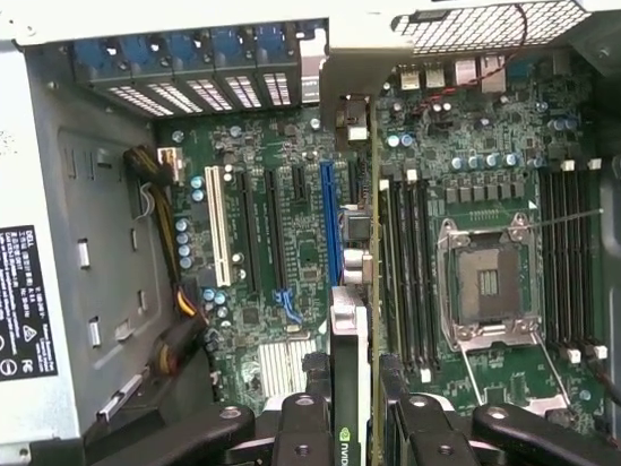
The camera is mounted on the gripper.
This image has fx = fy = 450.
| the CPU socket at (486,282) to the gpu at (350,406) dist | 9.5 inches |
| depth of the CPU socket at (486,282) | 13.2 inches |
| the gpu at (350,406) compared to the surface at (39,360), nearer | the gpu at (350,406) |
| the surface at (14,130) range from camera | 7.2 inches |
